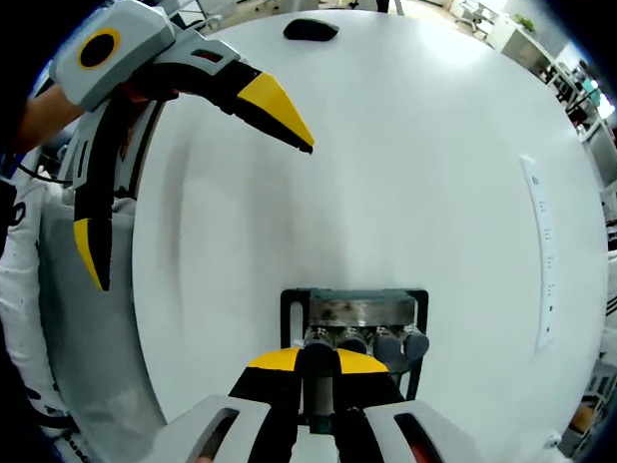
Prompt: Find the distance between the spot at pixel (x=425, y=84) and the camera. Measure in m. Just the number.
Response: 0.22

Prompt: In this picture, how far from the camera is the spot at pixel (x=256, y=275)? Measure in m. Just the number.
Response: 0.19

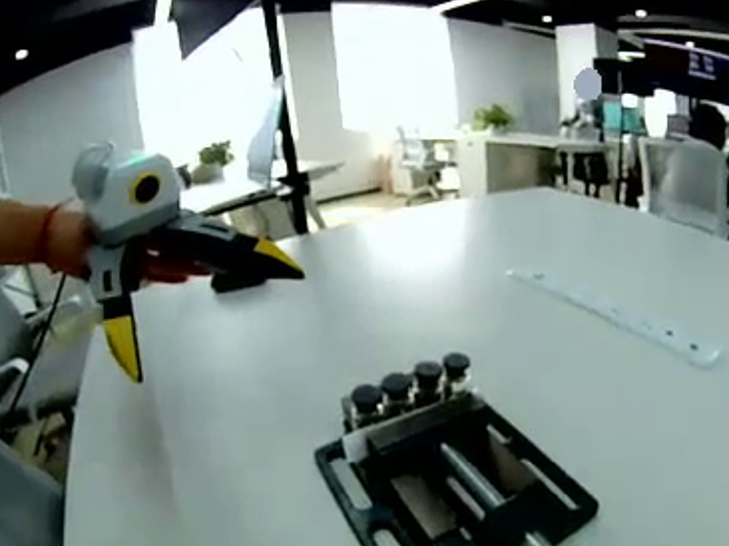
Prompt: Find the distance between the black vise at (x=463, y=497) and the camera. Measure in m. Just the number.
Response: 0.20

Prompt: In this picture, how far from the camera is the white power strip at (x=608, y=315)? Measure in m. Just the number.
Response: 0.44

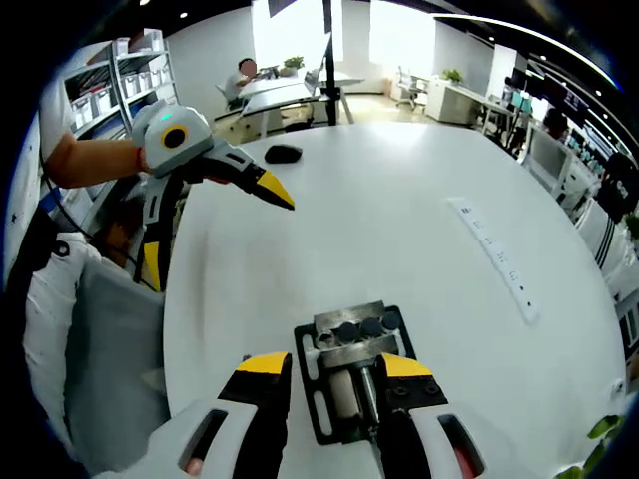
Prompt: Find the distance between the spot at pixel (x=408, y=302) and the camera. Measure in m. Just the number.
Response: 0.27

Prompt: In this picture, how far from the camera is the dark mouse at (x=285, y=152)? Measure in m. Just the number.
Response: 0.47

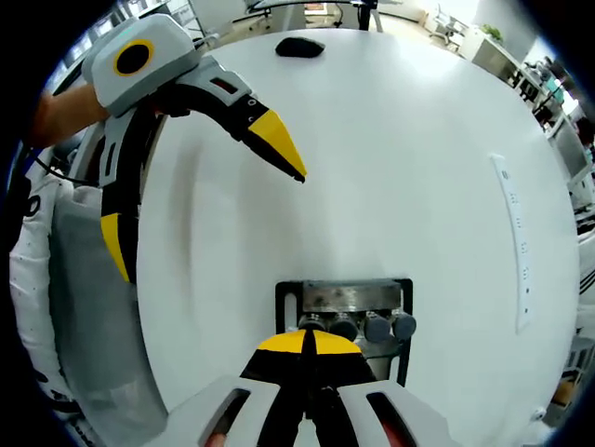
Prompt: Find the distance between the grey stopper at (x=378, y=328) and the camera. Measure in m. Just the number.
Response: 0.12

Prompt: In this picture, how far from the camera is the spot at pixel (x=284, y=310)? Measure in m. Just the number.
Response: 0.18

